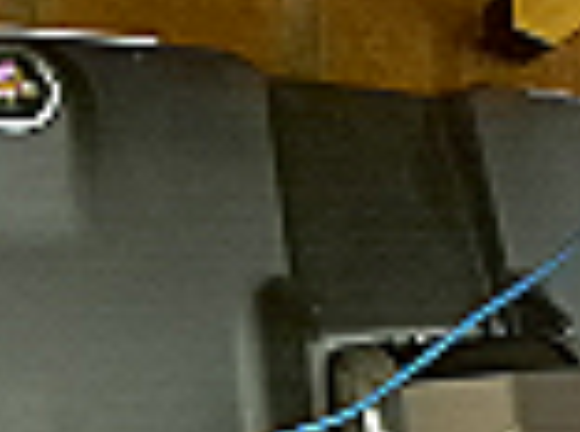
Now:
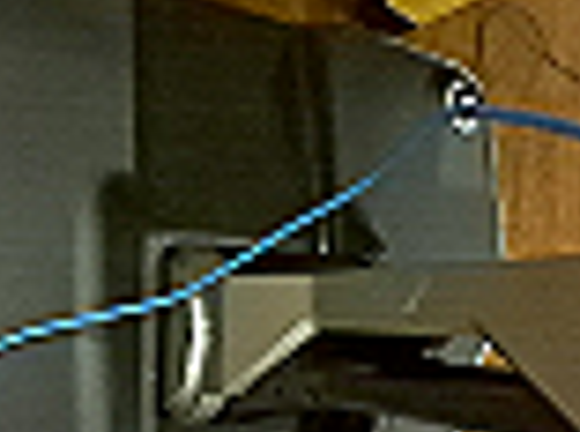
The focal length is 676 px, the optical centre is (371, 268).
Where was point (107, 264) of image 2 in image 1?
[270, 380]
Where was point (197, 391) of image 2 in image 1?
out of view
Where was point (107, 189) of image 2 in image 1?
[263, 298]
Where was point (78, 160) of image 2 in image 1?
[229, 271]
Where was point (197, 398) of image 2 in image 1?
out of view
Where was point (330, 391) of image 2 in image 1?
out of view
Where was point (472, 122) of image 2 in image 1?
out of view
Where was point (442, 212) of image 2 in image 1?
out of view
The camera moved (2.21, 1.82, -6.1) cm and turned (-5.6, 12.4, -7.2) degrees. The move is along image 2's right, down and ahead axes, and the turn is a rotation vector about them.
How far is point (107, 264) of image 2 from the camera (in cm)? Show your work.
Same point in image 1: (270, 380)
Lens distortion: small
Corrected for the turn = (270, 380) rotated by (5.6, -12.4, 7.2) degrees = (105, 294)
Shift in y = 294 − 264 = 30 px
Pixels from centre = 294 − 268 = 26 px
Depth = (focal length × move down − pixels from centre × move ahead) ÷ shift = (676 × 1.82 − 26 × (-6.1)) ÷ 30 = (1230.32 − (-158.6)) ÷ 30 = 1388.92 ÷ 30 = 46.3 cm
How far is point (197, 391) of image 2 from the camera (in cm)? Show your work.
Same point in image 1: out of view, so can't triangulate
Depth ≈ 43.2 cm
